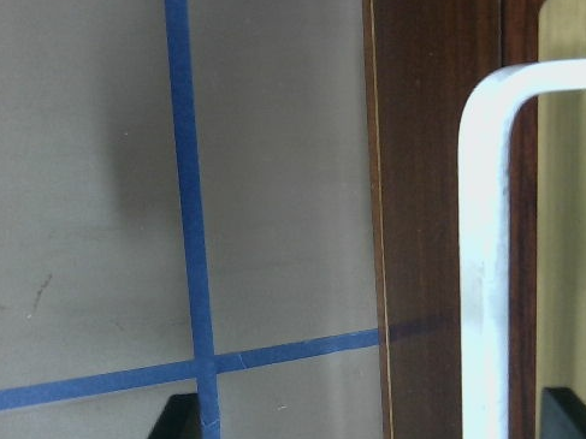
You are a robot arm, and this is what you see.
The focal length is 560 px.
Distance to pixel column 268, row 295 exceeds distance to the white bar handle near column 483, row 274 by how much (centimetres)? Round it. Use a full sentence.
Behind the white bar handle near column 483, row 274, at a greater camera distance, sits pixel column 268, row 295, by 15 cm.
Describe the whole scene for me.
The view shows a grey tiled surface with blue lines that cross near the bottom left. On the right is a dark brown wood-look panel with a white curved bar in front of it and a tan strip beyond. Dark gripper tips poke in at the bottom edge.
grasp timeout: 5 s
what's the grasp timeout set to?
The grasp timeout is set to 5 s.
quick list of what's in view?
tiled floor, blue lines, dark wood-look panel, white bar, gripper tips
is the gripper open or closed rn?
It looks open, with the two dark tips well apart at the bottom edge.
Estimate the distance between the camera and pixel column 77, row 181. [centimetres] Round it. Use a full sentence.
Judging by eye, pixel column 77, row 181 is 26 cm from the camera.
